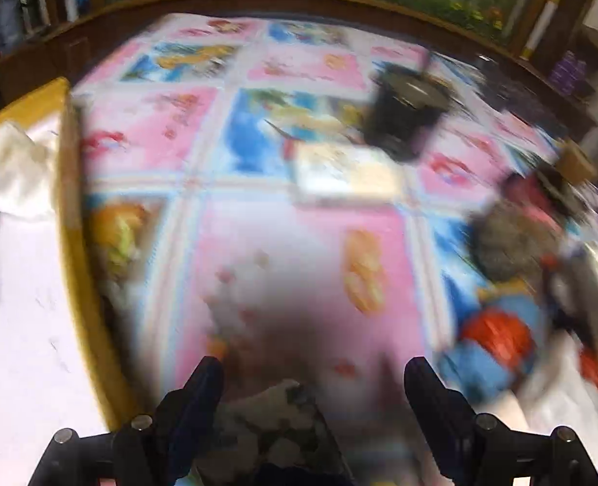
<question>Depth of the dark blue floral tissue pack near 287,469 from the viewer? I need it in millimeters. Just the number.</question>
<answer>76</answer>
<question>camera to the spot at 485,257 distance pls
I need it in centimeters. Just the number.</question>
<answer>16.5</answer>
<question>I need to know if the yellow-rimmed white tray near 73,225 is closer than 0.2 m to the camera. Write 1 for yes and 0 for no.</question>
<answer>1</answer>
